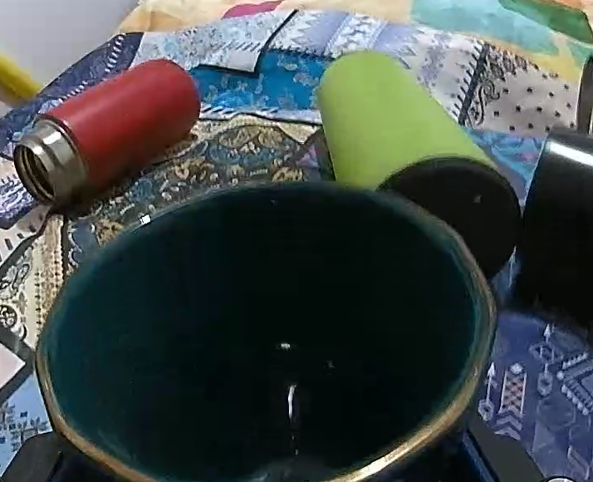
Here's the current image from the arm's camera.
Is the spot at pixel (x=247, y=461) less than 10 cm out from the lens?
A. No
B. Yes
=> A. No
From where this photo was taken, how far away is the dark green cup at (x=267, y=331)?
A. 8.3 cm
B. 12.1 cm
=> B. 12.1 cm
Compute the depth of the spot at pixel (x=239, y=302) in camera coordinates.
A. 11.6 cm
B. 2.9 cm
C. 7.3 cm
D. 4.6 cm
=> A. 11.6 cm
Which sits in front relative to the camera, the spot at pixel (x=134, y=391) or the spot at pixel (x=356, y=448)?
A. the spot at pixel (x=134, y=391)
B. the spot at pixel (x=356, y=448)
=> A. the spot at pixel (x=134, y=391)
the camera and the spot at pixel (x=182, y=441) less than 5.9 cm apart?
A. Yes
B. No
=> B. No
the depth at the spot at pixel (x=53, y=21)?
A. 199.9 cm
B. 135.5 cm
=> B. 135.5 cm
